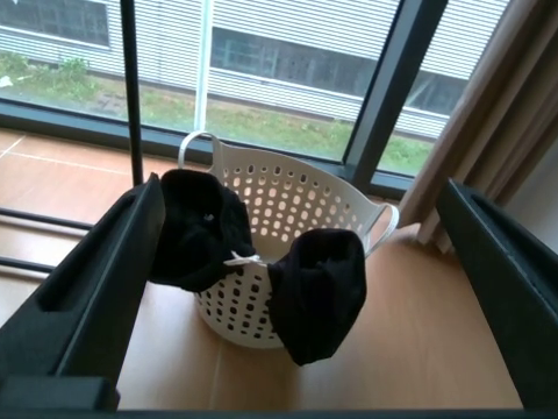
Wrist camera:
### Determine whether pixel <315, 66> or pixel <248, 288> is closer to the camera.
Pixel <248, 288>

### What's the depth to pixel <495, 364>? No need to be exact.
947 mm

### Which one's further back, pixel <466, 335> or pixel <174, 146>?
Pixel <174, 146>

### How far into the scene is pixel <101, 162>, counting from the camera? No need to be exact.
1224 mm

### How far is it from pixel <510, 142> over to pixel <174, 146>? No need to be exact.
1012 mm

